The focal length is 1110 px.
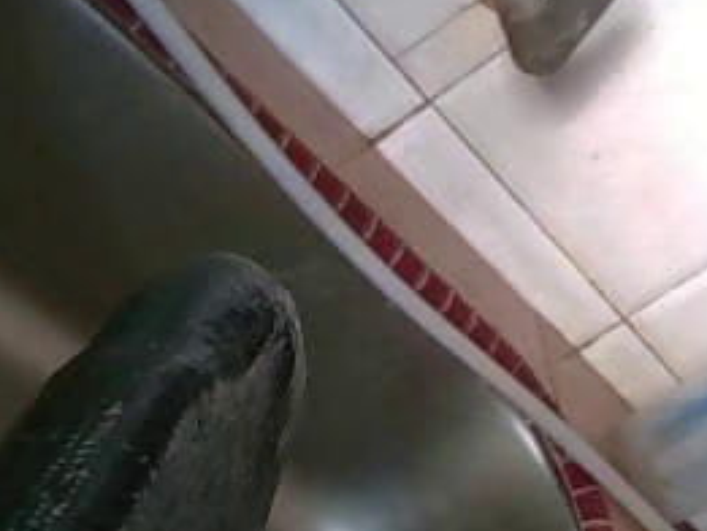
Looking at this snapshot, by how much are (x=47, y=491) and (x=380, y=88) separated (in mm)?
481

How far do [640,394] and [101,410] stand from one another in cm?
63.0

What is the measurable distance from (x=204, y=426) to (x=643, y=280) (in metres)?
0.57

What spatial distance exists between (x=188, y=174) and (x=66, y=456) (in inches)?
15.34

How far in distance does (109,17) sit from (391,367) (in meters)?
0.20

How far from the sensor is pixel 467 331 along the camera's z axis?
0.52 meters

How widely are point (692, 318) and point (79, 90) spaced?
38.6cm

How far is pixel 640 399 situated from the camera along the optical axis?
67.0 centimetres

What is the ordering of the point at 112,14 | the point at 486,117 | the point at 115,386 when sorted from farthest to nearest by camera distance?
the point at 486,117, the point at 112,14, the point at 115,386

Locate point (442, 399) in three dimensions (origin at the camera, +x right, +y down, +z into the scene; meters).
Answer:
(0.045, 0.066, 0.537)

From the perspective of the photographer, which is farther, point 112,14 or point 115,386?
point 112,14

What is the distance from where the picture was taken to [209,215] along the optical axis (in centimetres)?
46.7

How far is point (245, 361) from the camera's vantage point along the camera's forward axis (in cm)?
8.9

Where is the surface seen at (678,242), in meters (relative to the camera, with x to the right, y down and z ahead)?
(0.187, -0.013, 0.607)

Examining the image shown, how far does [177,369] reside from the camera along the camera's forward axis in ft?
0.27

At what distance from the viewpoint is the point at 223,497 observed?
0.279ft

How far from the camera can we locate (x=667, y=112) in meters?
0.55

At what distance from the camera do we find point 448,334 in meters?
0.51

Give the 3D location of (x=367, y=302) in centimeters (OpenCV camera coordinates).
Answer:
(0.7, 1.6, 50.1)

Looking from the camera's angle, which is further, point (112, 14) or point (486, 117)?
point (486, 117)

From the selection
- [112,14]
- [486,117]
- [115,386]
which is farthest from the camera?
[486,117]

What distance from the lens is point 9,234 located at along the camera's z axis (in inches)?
18.38
